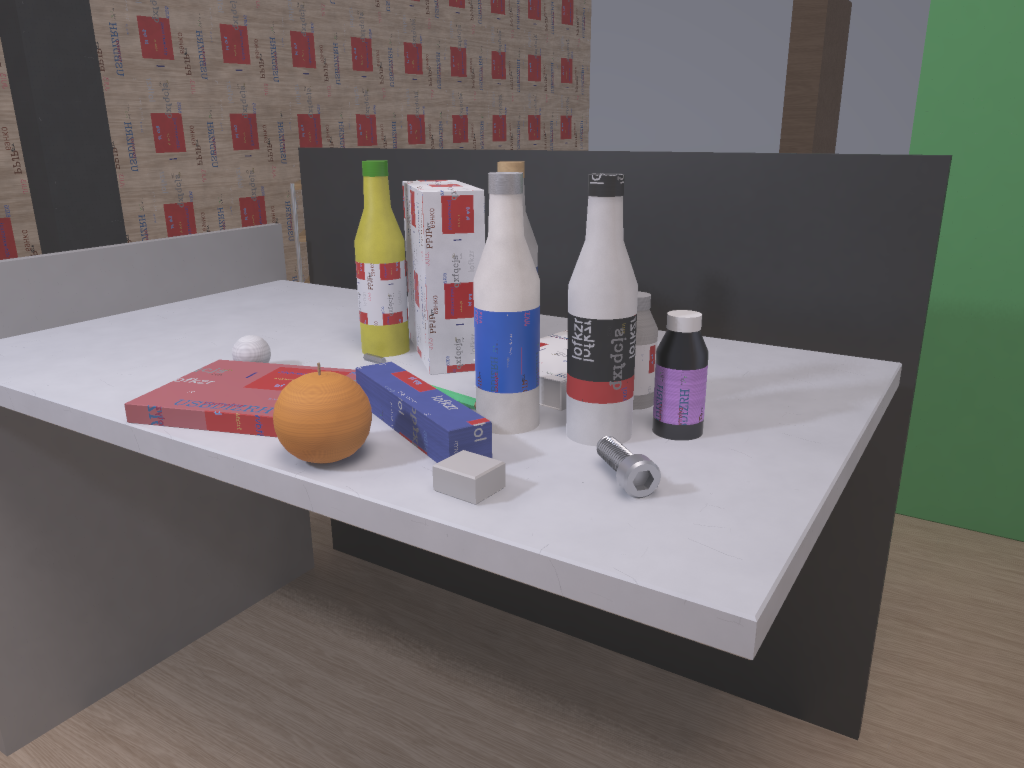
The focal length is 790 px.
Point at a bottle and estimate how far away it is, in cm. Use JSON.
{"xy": [507, 315], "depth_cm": 69.3}
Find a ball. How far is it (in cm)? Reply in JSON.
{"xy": [251, 349], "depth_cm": 89.5}
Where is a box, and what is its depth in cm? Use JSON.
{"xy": [221, 397], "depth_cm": 77.2}
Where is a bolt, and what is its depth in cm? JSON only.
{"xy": [629, 468], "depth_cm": 59.2}
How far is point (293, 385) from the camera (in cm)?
64.8
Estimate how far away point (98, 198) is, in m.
1.875
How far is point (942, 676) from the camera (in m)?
1.326
